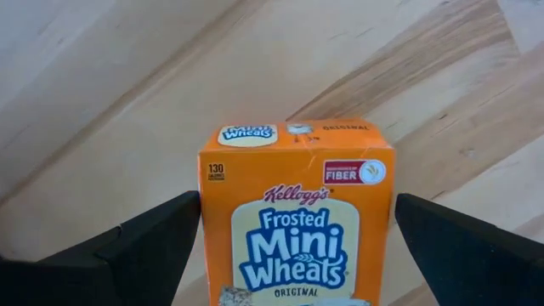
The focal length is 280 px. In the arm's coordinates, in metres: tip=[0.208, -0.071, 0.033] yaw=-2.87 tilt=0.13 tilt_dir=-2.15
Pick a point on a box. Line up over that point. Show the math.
Box: pixel (298, 212)
Going straight down, the gripper lands at: (299, 203)
Gap right in the image ≈ -0.002 m
Gap up in the image ≈ 0.001 m
Image right, in the arm's axes = (cos(yaw), sin(yaw)) = (cos(-2.87), sin(-2.87)) = (-0.963, -0.268)
Image up, in the arm's axes = (-sin(yaw), cos(yaw)) = (0.268, -0.963)
Move = gap right × image right + gap up × image up = -0.002 × (-0.963, -0.268) + 0.001 × (0.268, -0.963) = (0.002, 0.000) m
Target = tip + move = (0.208, -0.071) + (0.002, 0.000) = (0.210, -0.071) m
Distance to move = √(0.002² + 0.000²) = 0.002 m
Lined up already (within 0.02 m)? 0.002 < 0.02, so yes
